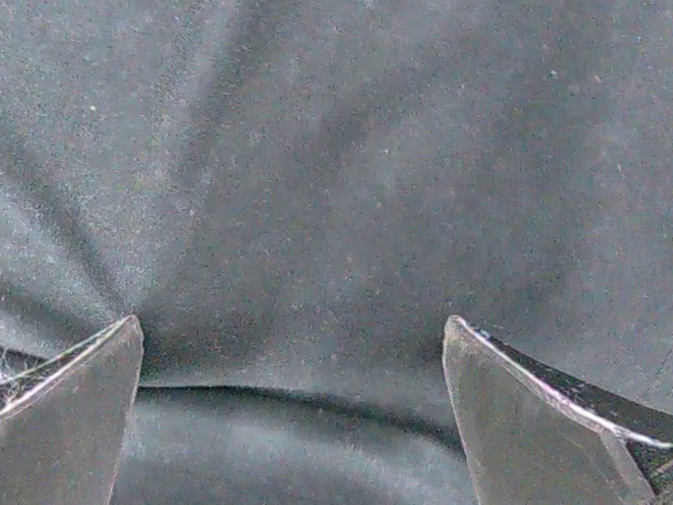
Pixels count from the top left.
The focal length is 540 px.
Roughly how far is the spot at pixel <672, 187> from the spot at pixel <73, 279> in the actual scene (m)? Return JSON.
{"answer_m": 0.163}

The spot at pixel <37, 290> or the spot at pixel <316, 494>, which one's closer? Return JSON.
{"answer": "spot at pixel <37, 290>"}

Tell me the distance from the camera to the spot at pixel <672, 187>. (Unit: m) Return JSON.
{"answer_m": 0.149}

